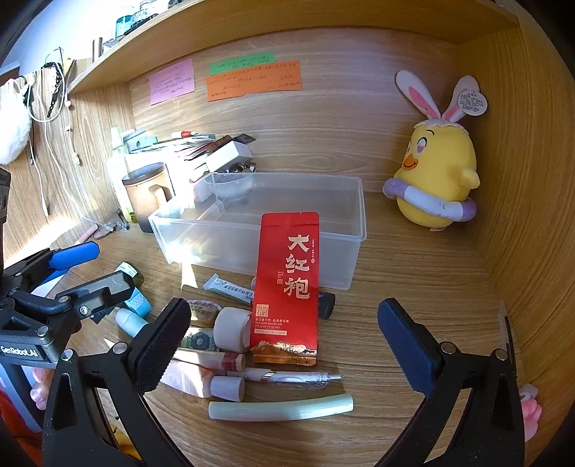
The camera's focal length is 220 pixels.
> Applying a synthetic depth-of-field filter focused right near the lens, which would lose more detail, the white tube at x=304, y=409 or the yellow chick plush? Format: JSON
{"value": "the yellow chick plush"}
> In a mirrored, selfie-style preview of this shot, which way from the yellow chick plush is the white tube: right or left? Format: JSON
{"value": "right"}
> Assuming the lens faces north, is the yellow chick plush east or west of the red tea pouch? Format: JSON
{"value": "east"}
> When painting this scene from back to front, would the white tube be painted after the yellow chick plush? Format: JSON
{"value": "yes"}
